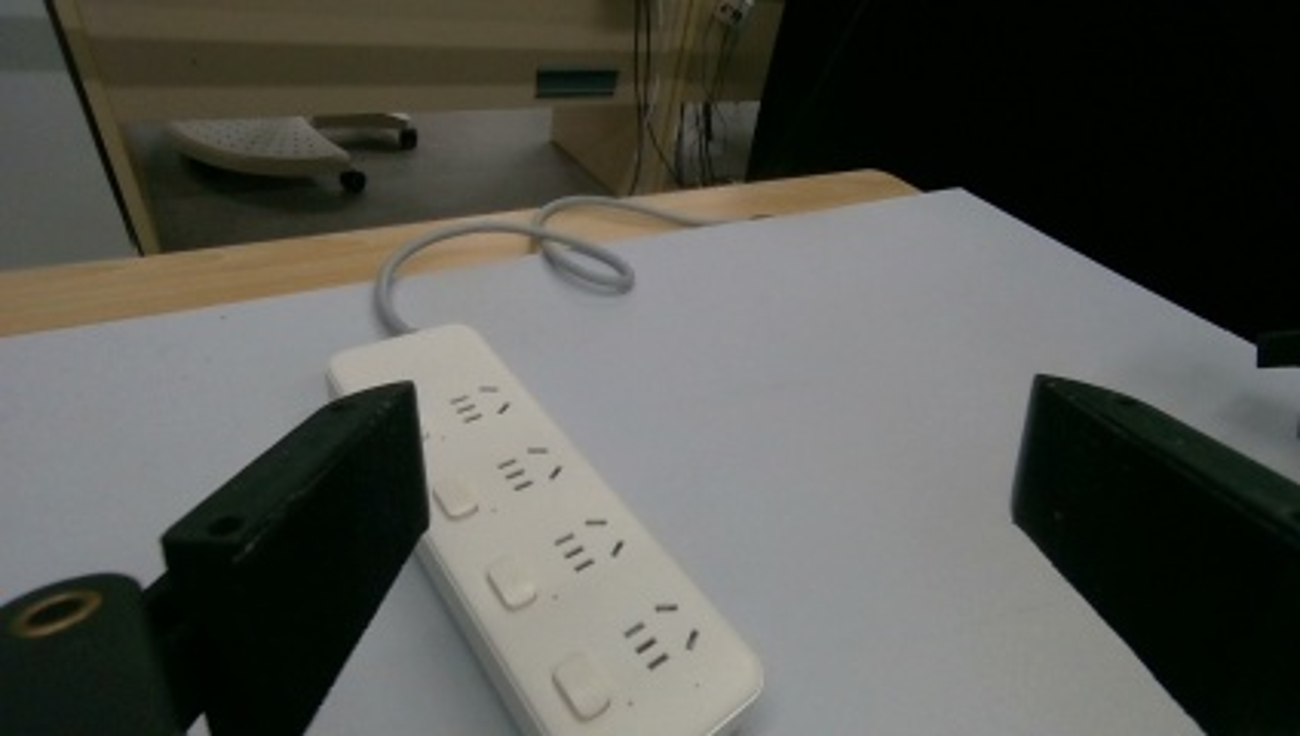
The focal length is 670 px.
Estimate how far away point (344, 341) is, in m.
0.34
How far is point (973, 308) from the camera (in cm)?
49.8
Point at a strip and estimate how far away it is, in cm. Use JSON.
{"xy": [538, 538], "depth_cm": 23.9}
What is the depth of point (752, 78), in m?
1.76
